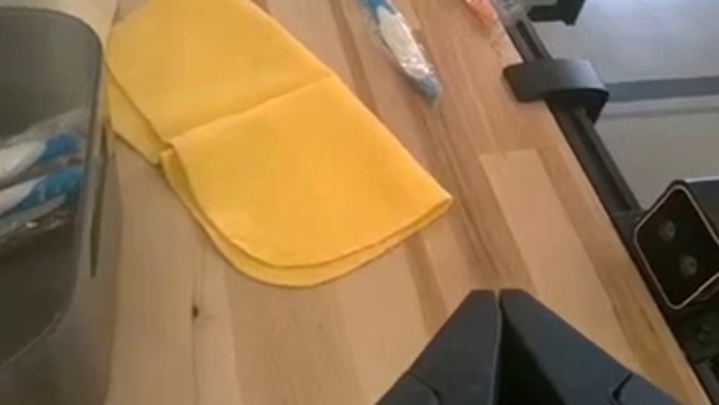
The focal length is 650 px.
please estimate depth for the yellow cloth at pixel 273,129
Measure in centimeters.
32.3 cm
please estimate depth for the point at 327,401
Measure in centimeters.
24.7 cm
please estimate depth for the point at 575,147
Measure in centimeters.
34.2 cm
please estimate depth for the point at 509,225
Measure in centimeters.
30.5 cm
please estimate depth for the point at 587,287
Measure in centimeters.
28.7 cm
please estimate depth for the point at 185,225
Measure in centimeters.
29.0 cm
